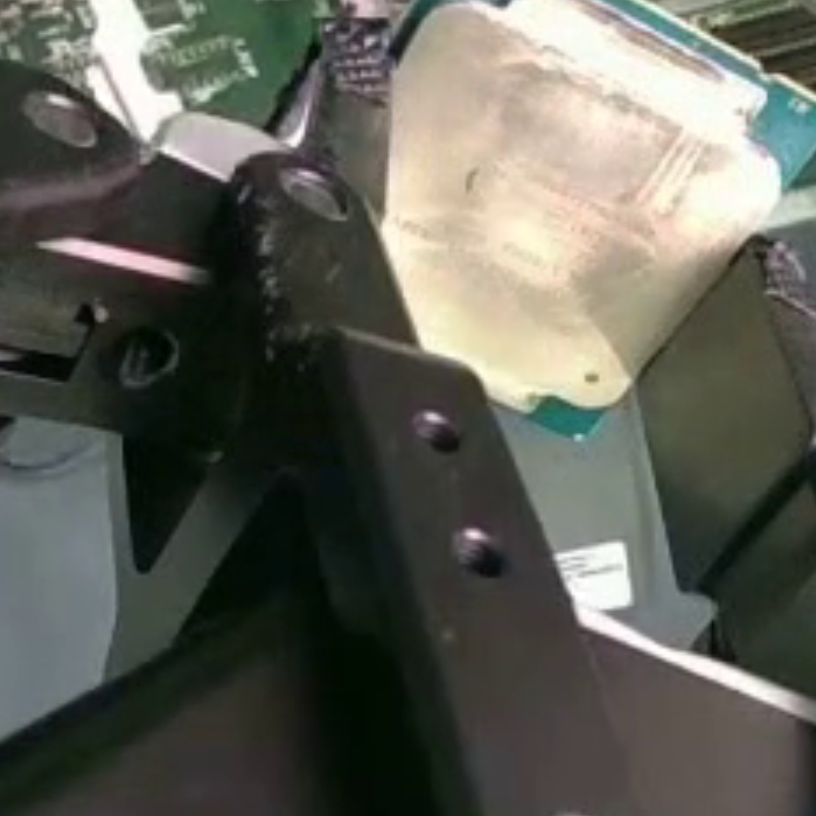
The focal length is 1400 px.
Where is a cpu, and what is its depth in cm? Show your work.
Position in the image: (569, 211)
Edges: (389, 96), (712, 279)
Span in the image = sqrt((712 - 389)^2 + (279 - 96)^2) = 371 px
Real span ≈ 4.0 cm
Distance = focal length * real span / span in the image = 1400 * 4.0 / 371 = 15.1 cm
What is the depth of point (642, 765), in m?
0.080
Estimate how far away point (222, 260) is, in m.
0.110
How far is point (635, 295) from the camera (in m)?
0.153
